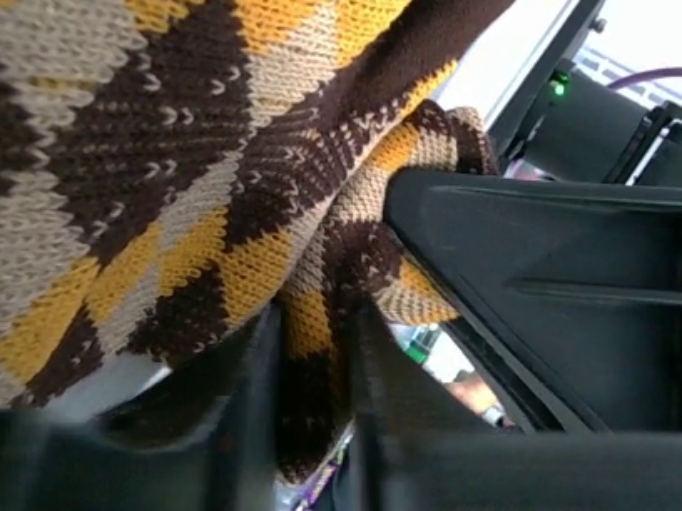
The distance from the fingertips to the brown-and-yellow argyle sock seen at column 66, row 72 is 10.3 centimeters.
